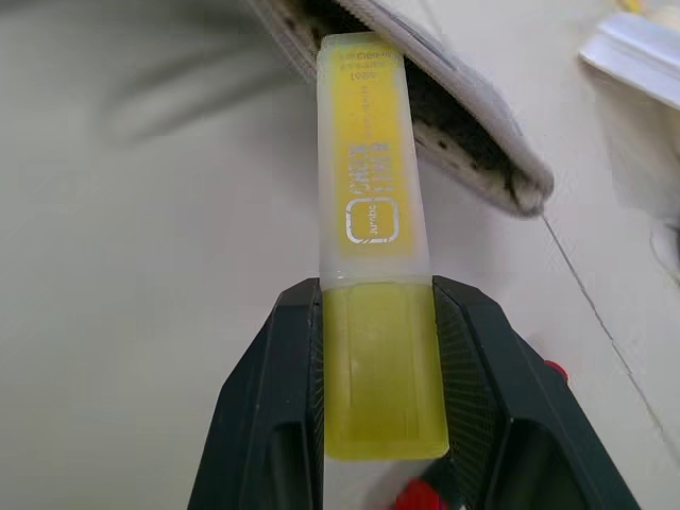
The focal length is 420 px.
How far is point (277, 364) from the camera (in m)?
0.065
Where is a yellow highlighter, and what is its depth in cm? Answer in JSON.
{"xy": [384, 393], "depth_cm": 8.1}
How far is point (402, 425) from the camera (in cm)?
7.9
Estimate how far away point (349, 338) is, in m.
0.084
